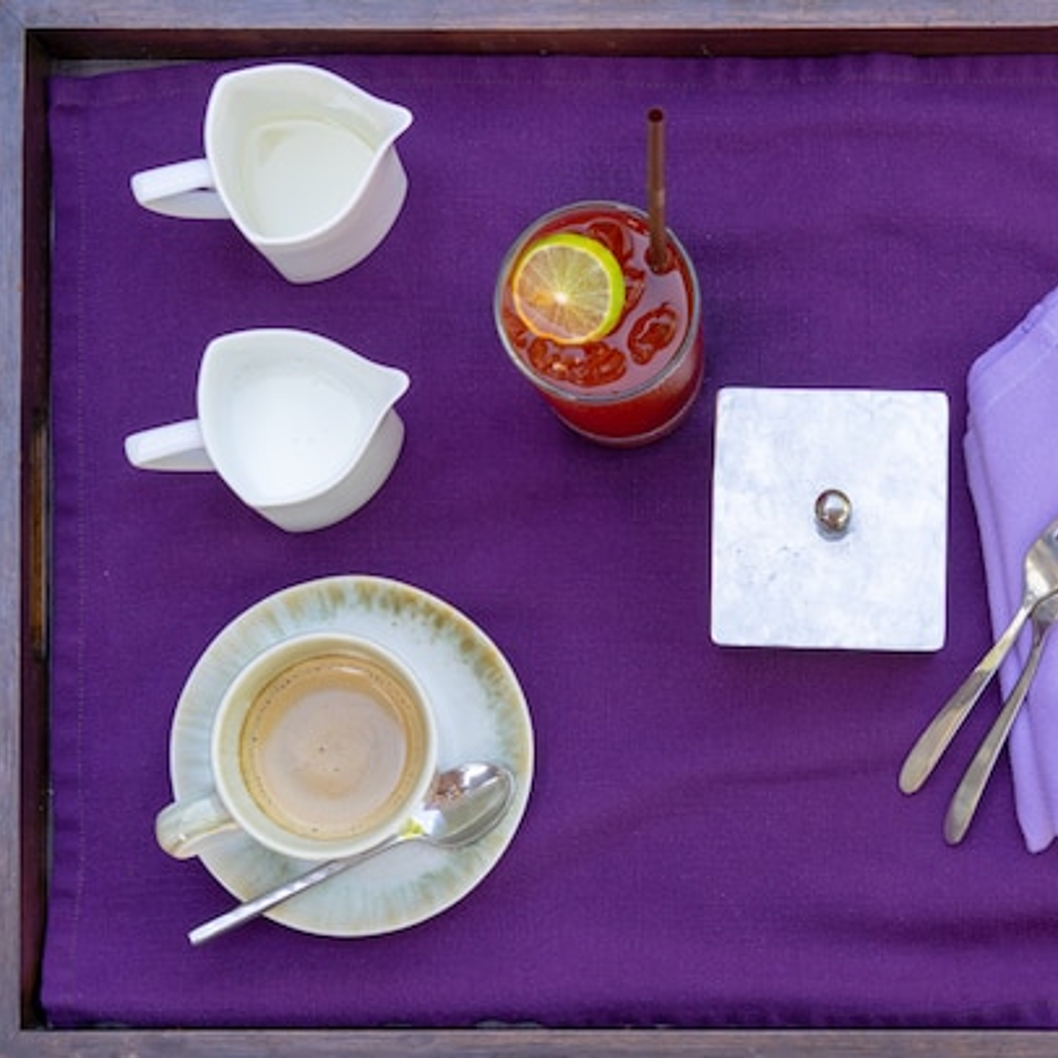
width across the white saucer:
148 millimetres
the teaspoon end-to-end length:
145 millimetres
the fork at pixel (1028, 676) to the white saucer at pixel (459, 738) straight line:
233 millimetres
